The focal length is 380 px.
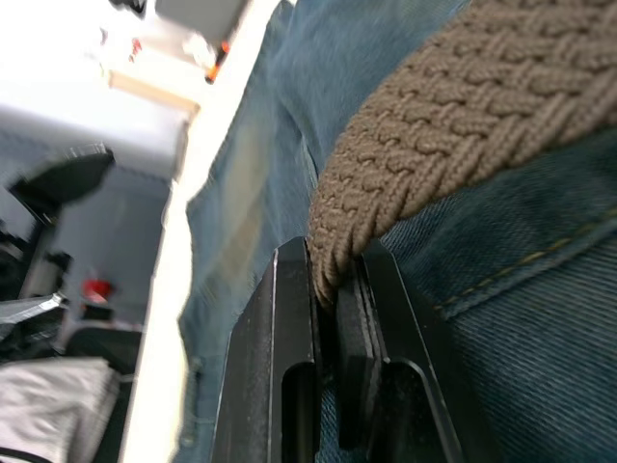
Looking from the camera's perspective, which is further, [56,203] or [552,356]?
[56,203]

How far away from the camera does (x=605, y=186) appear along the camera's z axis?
0.068 m

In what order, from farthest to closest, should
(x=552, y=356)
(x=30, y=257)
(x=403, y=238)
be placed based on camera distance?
(x=30, y=257), (x=403, y=238), (x=552, y=356)

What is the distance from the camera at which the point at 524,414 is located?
6.9cm

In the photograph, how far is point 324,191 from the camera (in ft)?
0.249

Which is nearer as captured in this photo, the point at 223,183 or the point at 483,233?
the point at 483,233

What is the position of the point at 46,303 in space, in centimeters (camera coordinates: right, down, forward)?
(-12.5, 3.7, 17.7)

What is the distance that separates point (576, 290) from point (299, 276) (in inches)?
2.02

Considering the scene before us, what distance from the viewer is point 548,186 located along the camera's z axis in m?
0.075

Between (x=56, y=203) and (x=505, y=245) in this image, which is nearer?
(x=505, y=245)

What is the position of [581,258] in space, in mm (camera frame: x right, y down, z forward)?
(51, 6, 69)

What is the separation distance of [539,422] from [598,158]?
5.0 centimetres

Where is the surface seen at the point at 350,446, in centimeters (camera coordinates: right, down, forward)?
(0.8, 3.9, 6.7)

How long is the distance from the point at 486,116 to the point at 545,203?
3.0 cm

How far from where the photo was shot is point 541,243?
7.4 centimetres

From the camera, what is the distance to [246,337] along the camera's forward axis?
62 millimetres

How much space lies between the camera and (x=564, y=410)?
0.213 ft

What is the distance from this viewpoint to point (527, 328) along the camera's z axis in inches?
2.86

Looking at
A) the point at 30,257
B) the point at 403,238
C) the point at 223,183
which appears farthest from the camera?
the point at 223,183

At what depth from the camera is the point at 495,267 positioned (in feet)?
0.263

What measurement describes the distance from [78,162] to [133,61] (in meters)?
0.696

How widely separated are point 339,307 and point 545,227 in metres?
0.045
